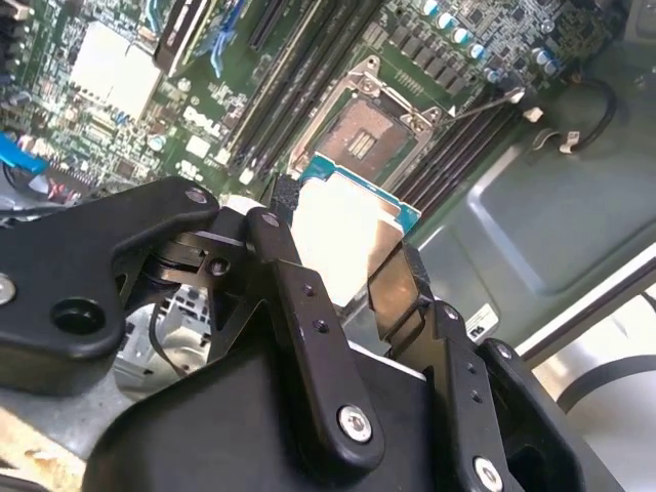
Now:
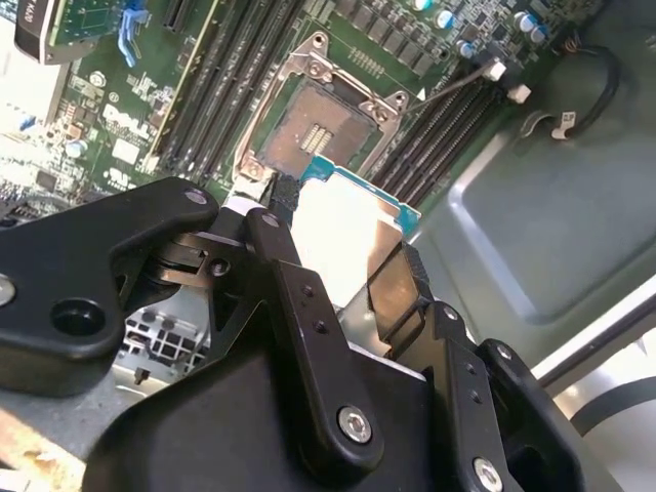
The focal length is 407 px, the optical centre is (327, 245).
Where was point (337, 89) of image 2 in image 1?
[383, 103]
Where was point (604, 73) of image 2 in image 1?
[603, 102]
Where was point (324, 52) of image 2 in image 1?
[375, 72]
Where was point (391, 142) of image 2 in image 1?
[423, 150]
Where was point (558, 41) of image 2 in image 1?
[566, 73]
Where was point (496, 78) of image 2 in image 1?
[515, 101]
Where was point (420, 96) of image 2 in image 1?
[451, 112]
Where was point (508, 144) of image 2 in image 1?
[521, 154]
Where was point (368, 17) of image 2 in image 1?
[415, 46]
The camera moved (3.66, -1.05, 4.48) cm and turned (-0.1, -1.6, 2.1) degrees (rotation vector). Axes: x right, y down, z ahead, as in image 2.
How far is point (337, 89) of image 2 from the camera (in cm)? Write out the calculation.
Same point in image 1: (383, 103)
Lens distortion: small
With the camera's turn undone = (383, 103) rotated by (0.1, 1.6, -2.1) degrees = (389, 99)
Parallax in x = 389 − 337 = 52 px
Pixels from centre = 389 − 327 = 62 px
Depth = (focal length × move right − pixels from centre × move ahead) ÷ parallax = (407 × 3.66 − 62 × 4.48) ÷ 52 = (1489.62 − 277.76) ÷ 52 = 1211.86 ÷ 52 = 23.3 cm
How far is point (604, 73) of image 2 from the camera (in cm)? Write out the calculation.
Same point in image 1: (603, 102)
Lens distortion: small
With the camera's turn undone = (603, 102) rotated by (0.1, 1.6, -2.1) degrees = (614, 88)
Parallax in y = 88 − 73 = 15 px
Pixels from centre = 88 − 245 = -157 px
Depth = (focal length × move down − pixels from centre × move ahead) ÷ parallax = (407 × (-1.05) − (-157) × 4.48) ÷ 15 = (-427.35 − (-703.36)) ÷ 15 = 276.01 ÷ 15 = 18.4 cm
